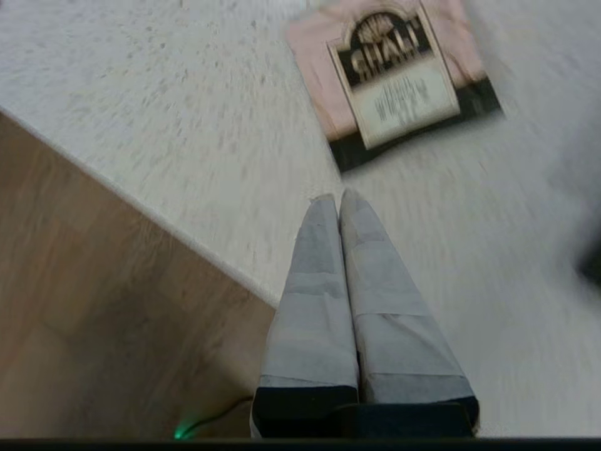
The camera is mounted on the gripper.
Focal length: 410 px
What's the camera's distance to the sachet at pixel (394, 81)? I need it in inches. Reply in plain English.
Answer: The sachet at pixel (394, 81) appears at a camera distance of 8.5 in.
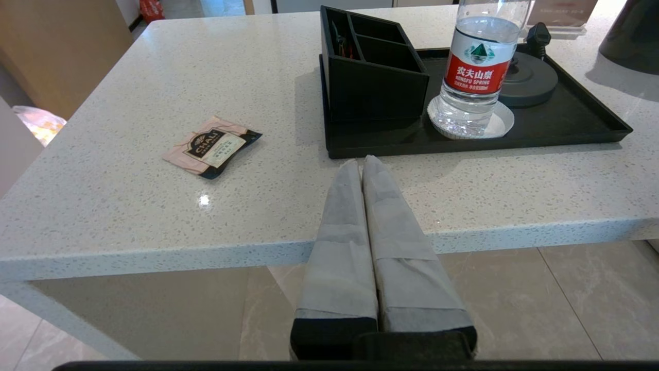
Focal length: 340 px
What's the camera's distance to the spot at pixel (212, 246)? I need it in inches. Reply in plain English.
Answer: The spot at pixel (212, 246) appears at a camera distance of 12.3 in.
